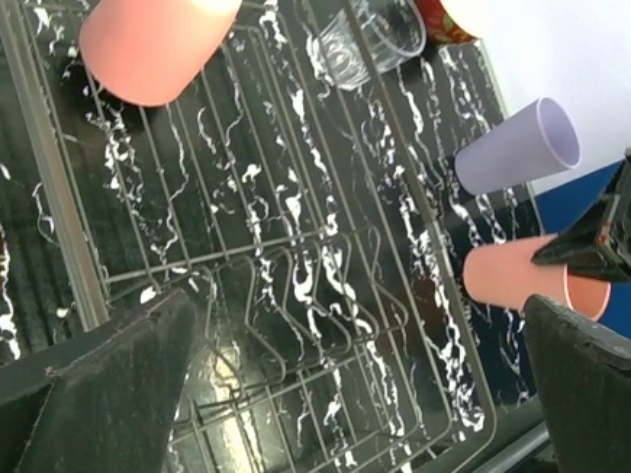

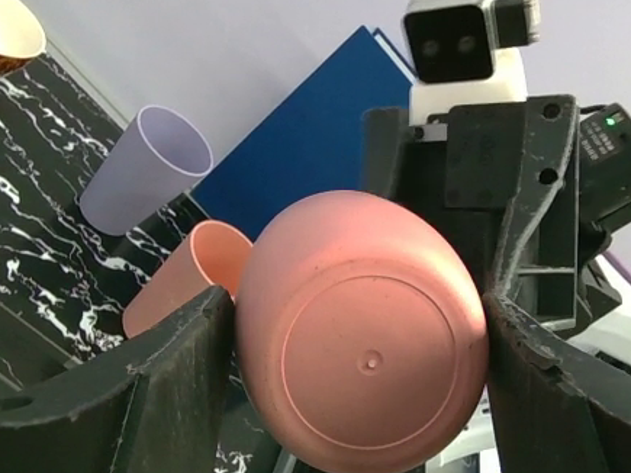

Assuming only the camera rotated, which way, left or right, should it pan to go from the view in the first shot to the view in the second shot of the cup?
Right.
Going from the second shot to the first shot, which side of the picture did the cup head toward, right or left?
Right.
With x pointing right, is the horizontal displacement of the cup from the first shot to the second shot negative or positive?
Negative.
